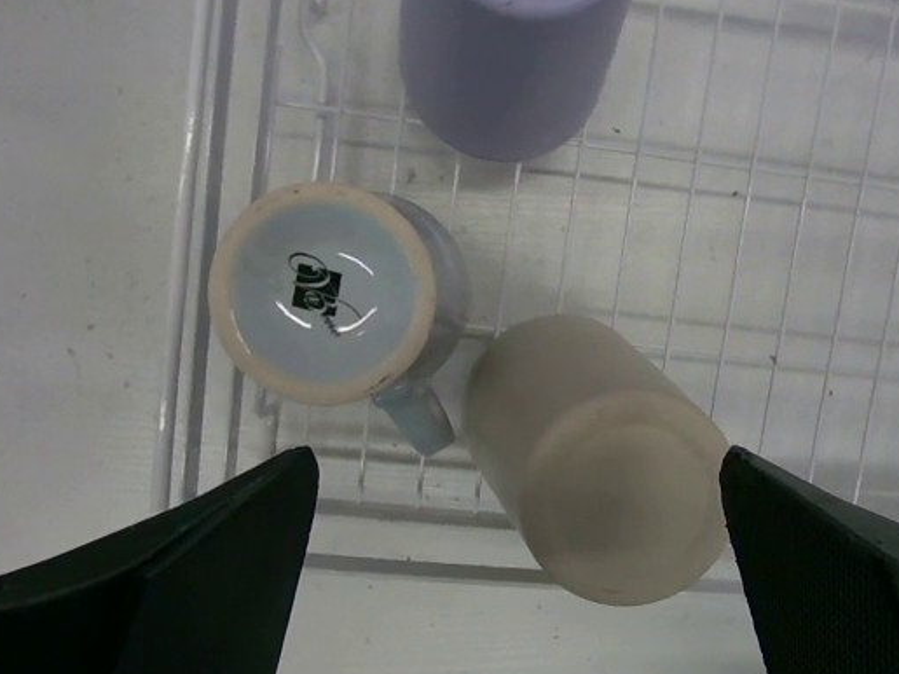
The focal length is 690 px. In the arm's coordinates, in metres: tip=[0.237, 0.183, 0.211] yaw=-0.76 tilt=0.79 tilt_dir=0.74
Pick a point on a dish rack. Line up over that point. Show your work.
Dish rack: pixel (803, 199)
Spot straight below the gripper: (499, 405)
Gap right in the image ≈ 0.165 m
Gap up in the image ≈ 0.088 m
Image right, in the arm's axes = (cos(yaw), sin(yaw)) = (cos(-0.76), sin(-0.76)) = (0.725, -0.689)
Image up, in the arm's axes = (-sin(yaw), cos(yaw)) = (0.689, 0.725)
Move = gap right * image right + gap up * image up = 0.165 * (0.725, -0.689) + 0.088 * (0.689, 0.725) = (0.180, -0.050) m
Target = tip + move = (0.237, 0.183) + (0.180, -0.050) = (0.417, 0.133) m
Distance to move = sqrt(0.180^2 + (-0.050)^2) = 0.187 m
Lined up before moving (within 0.02 m)? 0.187 >= 0.02, so no
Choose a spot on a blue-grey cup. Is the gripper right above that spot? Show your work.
Blue-grey cup: pixel (337, 287)
Spot straight below the gripper: (499, 405)
Gap right in the image ≈ -0.049 m
Gap up in the image ≈ 0.037 m
Image right, in the arm's axes = (cos(yaw), sin(yaw)) = (cos(-0.76), sin(-0.76)) = (0.725, -0.689)
Image up, in the arm's axes = (-sin(yaw), cos(yaw)) = (0.689, 0.725)
Move = gap right * image right + gap up * image up = -0.049 * (0.725, -0.689) + 0.037 * (0.689, 0.725) = (-0.010, 0.061) m
Target = tip + move = (0.237, 0.183) + (-0.010, 0.061) = (0.227, 0.244) m
Distance to move = sqrt((-0.010)^2 + 0.061^2) = 0.062 m
Lined up (within 0.02 m)? 0.062 >= 0.02, so no
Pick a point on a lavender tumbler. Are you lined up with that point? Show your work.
Lavender tumbler: pixel (512, 21)
Spot straight below the gripper: (499, 405)
Gap right in the image ≈ 0.002 m
Gap up in the image ≈ 0.103 m
Image right, in the arm's axes = (cos(yaw), sin(yaw)) = (cos(-0.76), sin(-0.76)) = (0.725, -0.689)
Image up, in the arm's axes = (-sin(yaw), cos(yaw)) = (0.689, 0.725)
Move = gap right * image right + gap up * image up = 0.002 * (0.725, -0.689) + 0.103 * (0.689, 0.725) = (0.072, 0.073) m
Target = tip + move = (0.237, 0.183) + (0.072, 0.073) = (0.309, 0.256) m
Distance to move = sqrt(0.072^2 + 0.073^2) = 0.103 m
Lined up (within 0.02 m)? 0.103 >= 0.02, so no
